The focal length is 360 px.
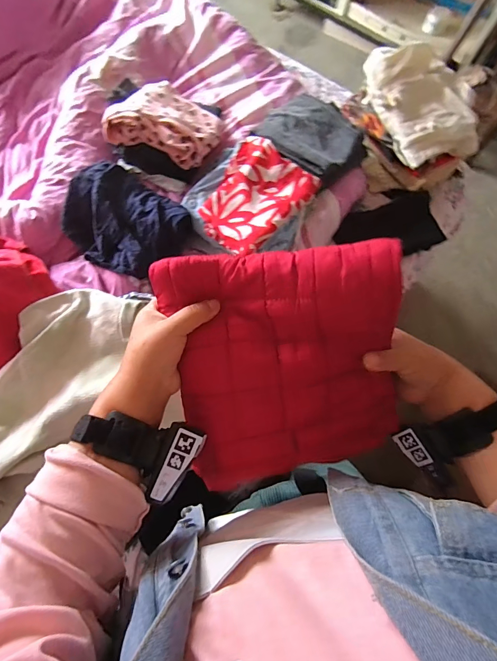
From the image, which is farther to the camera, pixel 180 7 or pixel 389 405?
pixel 180 7

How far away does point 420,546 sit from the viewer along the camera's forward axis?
220 mm

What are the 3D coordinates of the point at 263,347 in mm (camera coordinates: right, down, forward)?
(13, 17, 336)

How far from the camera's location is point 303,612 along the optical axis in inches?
8.03

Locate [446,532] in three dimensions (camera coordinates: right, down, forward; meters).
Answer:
(0.119, 0.123, 0.217)

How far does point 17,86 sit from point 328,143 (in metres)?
0.778

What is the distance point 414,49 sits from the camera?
750 mm

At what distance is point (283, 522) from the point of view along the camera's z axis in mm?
310

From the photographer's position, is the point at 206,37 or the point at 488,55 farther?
the point at 488,55

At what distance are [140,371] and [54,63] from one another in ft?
3.396

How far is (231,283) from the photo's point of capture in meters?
0.330

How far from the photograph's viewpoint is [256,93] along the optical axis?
901 mm

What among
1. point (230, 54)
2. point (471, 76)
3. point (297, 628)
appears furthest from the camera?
point (471, 76)

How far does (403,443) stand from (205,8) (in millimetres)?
1152

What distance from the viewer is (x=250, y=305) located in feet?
1.095

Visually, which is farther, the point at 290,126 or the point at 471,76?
the point at 471,76

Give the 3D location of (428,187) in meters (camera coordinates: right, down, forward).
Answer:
(0.417, -0.331, 0.859)

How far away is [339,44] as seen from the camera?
71.27 inches

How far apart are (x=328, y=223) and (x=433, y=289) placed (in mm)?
856

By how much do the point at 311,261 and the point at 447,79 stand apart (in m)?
0.746

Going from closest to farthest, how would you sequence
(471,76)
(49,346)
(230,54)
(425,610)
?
1. (425,610)
2. (49,346)
3. (230,54)
4. (471,76)

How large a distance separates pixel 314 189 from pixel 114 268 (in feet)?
1.426

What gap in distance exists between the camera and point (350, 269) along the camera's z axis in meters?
0.299
